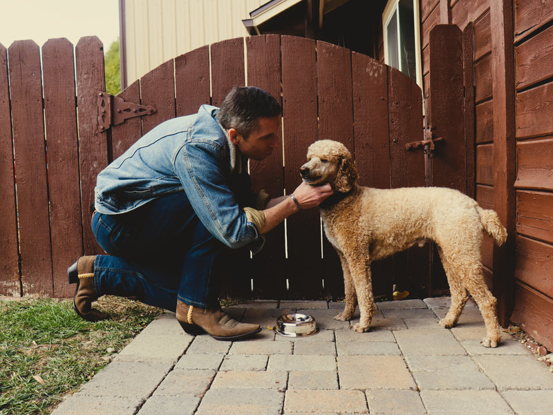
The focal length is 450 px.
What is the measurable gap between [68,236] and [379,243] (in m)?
2.56

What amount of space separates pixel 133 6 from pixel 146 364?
8246mm

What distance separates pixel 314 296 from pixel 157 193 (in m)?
1.61

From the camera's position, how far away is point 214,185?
265 centimetres

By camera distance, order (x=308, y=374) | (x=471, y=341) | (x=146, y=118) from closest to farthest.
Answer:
(x=308, y=374) → (x=471, y=341) → (x=146, y=118)

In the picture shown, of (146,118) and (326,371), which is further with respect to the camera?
(146,118)

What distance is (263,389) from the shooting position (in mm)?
2107

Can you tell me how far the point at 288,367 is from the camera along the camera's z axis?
2.36m

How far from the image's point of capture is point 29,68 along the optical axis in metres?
3.76

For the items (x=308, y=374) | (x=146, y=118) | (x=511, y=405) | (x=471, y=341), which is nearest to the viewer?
(x=511, y=405)

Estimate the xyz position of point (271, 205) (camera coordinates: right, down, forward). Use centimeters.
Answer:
(-4, -2, 327)

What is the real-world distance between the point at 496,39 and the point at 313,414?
8.06ft

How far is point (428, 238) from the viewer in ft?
9.55

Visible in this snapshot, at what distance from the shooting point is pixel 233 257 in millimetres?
3748

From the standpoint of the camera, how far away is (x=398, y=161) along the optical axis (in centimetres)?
360

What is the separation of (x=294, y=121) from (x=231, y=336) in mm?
1760

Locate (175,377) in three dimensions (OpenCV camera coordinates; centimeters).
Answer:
(-51, 85, 226)

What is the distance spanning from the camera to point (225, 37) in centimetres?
871

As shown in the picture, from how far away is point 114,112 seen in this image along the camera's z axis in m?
3.73

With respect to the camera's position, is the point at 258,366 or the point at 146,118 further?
the point at 146,118

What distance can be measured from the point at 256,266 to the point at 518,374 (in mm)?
2088

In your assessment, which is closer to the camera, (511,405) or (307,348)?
(511,405)

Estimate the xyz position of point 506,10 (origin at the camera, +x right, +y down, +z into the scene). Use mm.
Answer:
(1378, -1181, 2695)
